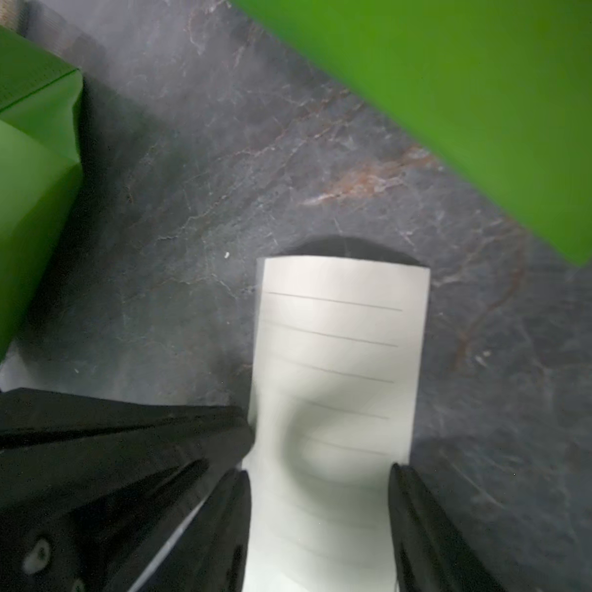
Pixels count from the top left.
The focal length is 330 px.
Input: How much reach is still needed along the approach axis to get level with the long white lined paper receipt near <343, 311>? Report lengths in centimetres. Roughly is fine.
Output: 4
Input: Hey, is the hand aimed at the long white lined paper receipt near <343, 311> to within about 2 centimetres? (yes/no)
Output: no
